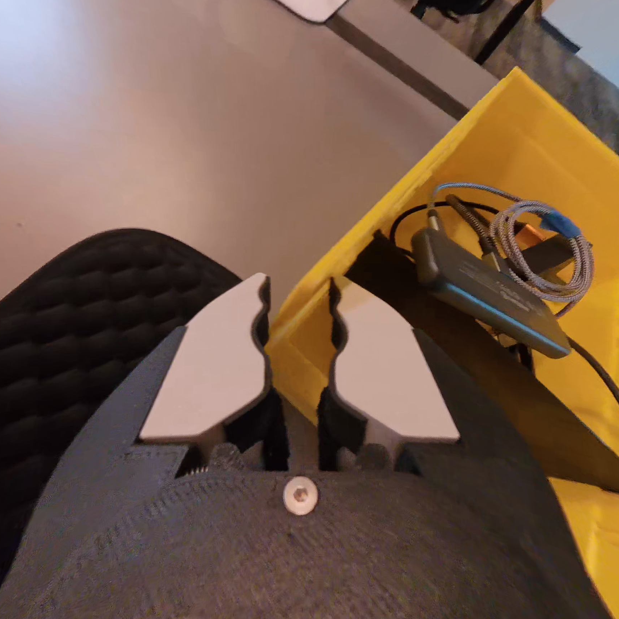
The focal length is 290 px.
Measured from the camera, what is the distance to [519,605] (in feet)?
0.139

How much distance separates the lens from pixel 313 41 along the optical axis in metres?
0.320

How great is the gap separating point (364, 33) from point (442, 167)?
24.5cm

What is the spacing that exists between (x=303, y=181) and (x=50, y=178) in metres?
0.176

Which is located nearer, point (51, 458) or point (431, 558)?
point (431, 558)

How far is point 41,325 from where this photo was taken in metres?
0.132

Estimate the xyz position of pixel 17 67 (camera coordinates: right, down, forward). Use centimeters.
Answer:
(-20.3, -16.9, 18.6)

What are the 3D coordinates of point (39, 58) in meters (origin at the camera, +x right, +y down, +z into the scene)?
(-0.196, -0.183, 0.194)

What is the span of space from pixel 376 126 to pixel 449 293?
0.260 m

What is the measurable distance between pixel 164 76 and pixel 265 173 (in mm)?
119

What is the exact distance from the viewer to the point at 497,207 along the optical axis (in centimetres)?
28.7

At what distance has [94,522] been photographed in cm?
5.0

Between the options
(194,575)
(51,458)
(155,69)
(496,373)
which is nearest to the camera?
(194,575)

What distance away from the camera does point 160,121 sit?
213mm

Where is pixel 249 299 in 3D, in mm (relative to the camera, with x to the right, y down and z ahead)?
(-23, -5, 107)

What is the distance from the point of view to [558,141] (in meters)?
0.239

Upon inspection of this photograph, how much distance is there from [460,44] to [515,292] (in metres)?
3.082

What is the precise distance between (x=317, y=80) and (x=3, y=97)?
10.46 inches

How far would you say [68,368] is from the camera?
5.17 inches

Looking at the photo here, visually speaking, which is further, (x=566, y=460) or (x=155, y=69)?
(x=155, y=69)

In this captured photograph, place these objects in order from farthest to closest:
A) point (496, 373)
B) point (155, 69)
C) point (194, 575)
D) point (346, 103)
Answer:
point (346, 103) > point (155, 69) > point (496, 373) > point (194, 575)

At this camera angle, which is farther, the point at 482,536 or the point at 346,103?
the point at 346,103

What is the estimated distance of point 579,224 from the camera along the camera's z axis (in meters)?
0.272
